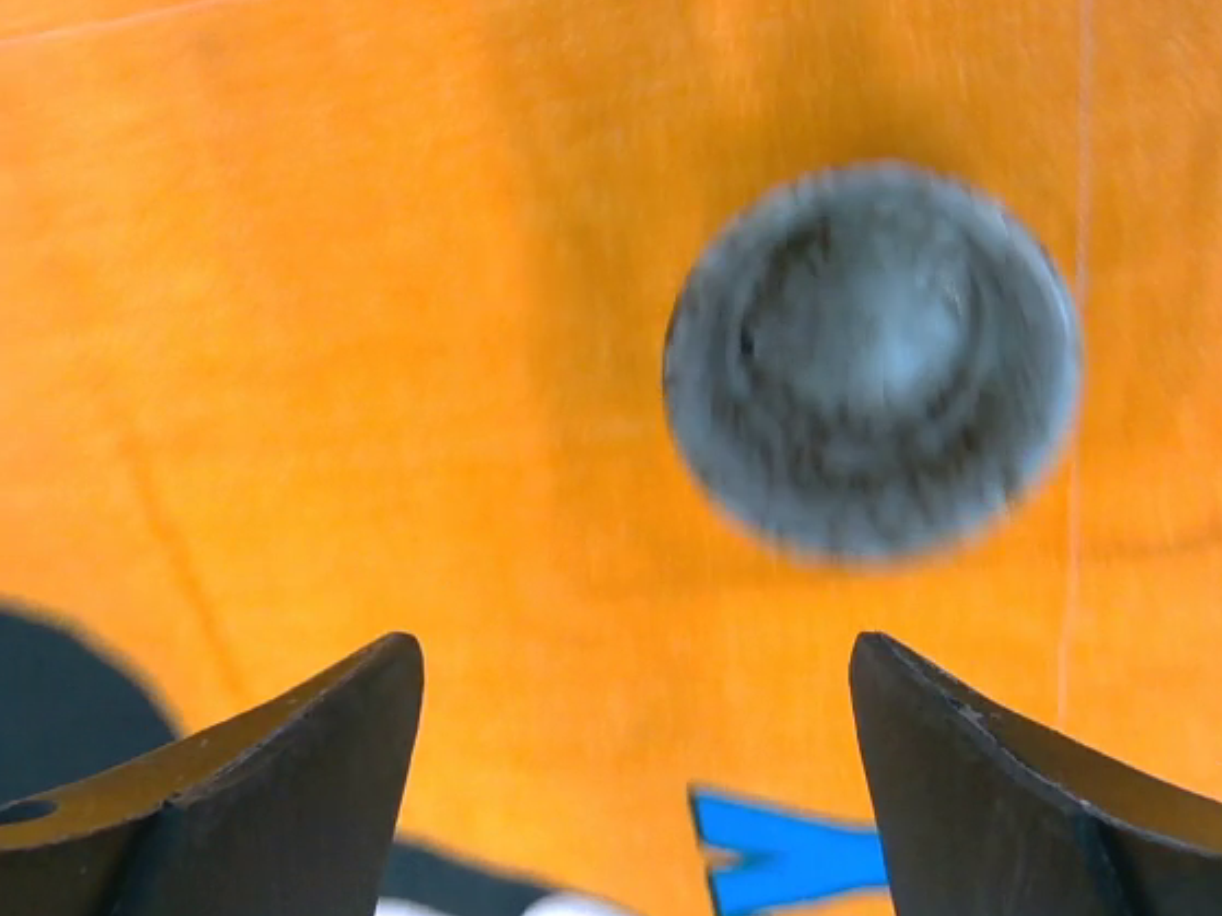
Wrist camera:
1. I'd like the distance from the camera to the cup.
The depth is 7.4 in.
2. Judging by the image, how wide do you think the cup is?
Maybe 3.4 in.
